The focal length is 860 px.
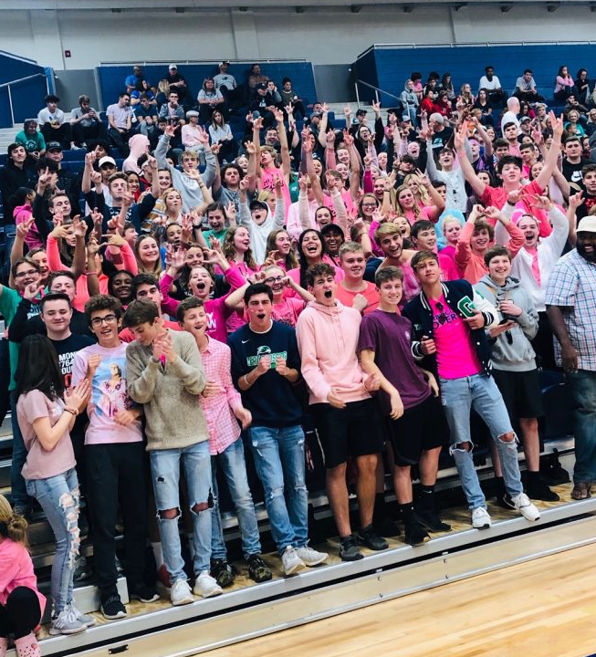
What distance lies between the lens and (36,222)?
6.84 metres

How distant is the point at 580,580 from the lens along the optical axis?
14.4 ft

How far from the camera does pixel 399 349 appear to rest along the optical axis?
15.9 feet

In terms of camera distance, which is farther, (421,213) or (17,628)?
(421,213)

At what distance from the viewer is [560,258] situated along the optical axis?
5540 mm

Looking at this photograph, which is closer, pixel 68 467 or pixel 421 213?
pixel 68 467

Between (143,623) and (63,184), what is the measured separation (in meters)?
5.33

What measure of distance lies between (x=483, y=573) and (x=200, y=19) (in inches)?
607

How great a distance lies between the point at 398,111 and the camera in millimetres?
14467

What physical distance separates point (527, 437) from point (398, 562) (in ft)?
3.97

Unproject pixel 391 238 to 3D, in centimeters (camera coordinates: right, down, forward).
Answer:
(56, -54, 522)

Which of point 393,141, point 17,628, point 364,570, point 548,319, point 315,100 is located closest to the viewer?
point 17,628

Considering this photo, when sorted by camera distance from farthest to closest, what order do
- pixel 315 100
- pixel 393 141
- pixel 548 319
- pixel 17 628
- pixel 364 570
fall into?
pixel 315 100 → pixel 393 141 → pixel 548 319 → pixel 364 570 → pixel 17 628

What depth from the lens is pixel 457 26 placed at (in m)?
20.0

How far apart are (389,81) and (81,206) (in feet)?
36.9

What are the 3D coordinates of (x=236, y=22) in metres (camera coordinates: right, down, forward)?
(-1.27, -6.35, 18.12)

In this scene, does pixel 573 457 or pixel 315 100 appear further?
pixel 315 100

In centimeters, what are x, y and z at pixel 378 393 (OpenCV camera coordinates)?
(45, 37, 483)

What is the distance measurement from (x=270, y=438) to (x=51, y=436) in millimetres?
1146

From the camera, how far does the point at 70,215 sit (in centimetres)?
664

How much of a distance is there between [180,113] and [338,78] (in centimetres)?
684

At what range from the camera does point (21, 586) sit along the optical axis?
386 cm

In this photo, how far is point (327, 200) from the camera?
7510 mm
